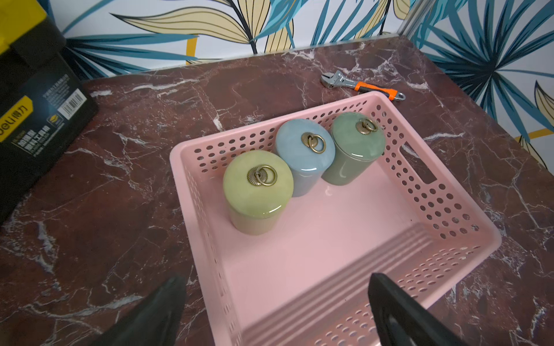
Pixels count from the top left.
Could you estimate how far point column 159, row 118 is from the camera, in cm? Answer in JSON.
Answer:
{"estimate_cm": 33.9}
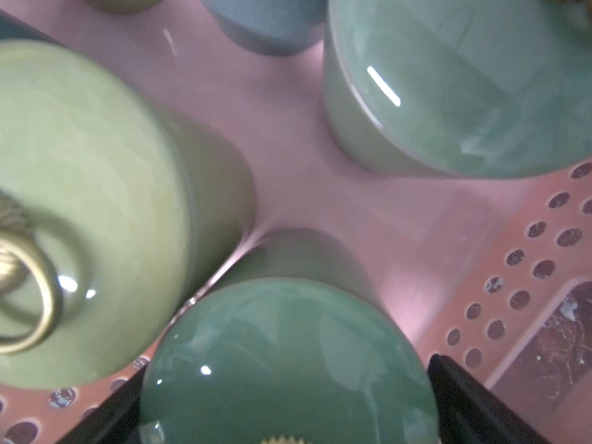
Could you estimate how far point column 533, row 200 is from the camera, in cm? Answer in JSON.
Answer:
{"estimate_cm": 13.1}
